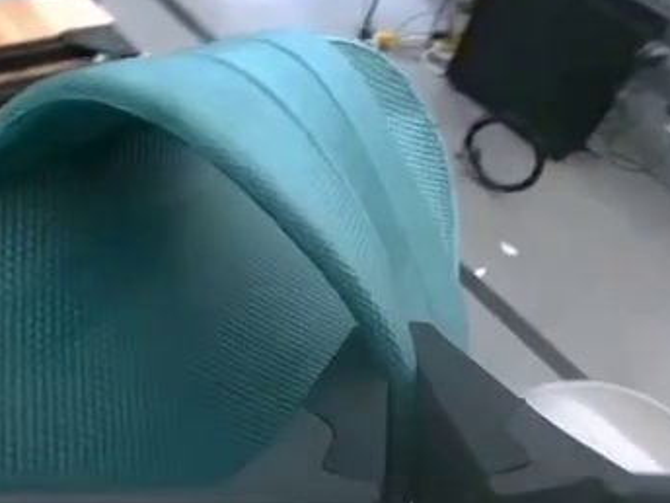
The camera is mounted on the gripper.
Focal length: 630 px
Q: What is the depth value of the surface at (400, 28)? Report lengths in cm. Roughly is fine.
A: 278 cm
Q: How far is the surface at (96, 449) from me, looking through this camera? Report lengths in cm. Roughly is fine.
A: 11 cm
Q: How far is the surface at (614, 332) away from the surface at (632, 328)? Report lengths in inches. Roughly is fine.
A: 3 in
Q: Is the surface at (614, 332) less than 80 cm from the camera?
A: No
